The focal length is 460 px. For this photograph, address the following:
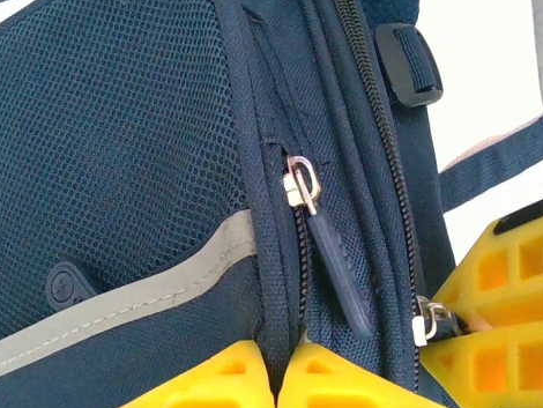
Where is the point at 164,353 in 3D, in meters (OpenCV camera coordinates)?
(-0.029, 0.040, 0.122)

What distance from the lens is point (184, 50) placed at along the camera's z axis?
0.123 meters

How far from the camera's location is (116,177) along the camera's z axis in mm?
132

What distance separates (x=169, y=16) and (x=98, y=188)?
0.175ft

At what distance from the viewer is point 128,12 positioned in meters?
0.131

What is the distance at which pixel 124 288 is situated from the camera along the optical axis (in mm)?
123

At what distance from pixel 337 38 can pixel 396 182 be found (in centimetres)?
4.9

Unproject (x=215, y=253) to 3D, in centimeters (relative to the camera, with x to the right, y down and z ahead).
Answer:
(-1.4, 1.2, 11.3)

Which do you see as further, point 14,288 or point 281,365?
point 14,288

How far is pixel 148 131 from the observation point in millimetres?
129

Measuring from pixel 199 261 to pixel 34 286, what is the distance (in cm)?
5.9

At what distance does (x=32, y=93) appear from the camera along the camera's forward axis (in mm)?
140

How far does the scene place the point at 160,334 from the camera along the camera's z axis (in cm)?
12.1

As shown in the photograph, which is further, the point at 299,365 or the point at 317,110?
the point at 317,110

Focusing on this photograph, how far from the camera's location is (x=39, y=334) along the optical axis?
13.0 cm

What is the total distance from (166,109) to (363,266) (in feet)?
0.225
